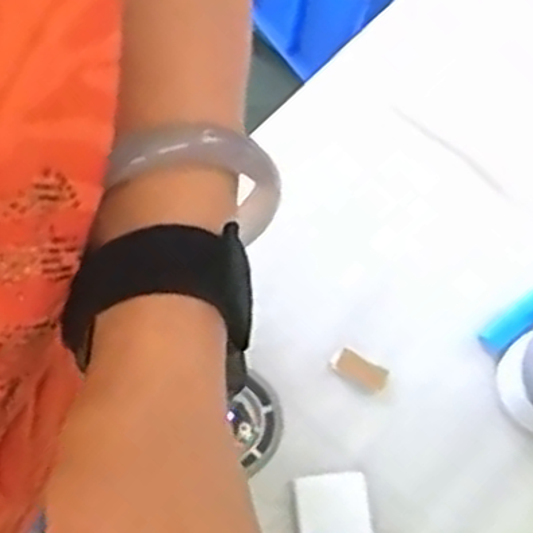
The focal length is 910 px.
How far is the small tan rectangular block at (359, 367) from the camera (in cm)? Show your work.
Endpoints: (332, 356), (385, 385)
Actual size: about 3.4 cm
Size in the image = sqrt((385 - 332)^2 + (385 - 356)^2) = 60 px
Depth = focal length * actual size / size in the image = 910 * 3.4 / 60 = 51.6 cm
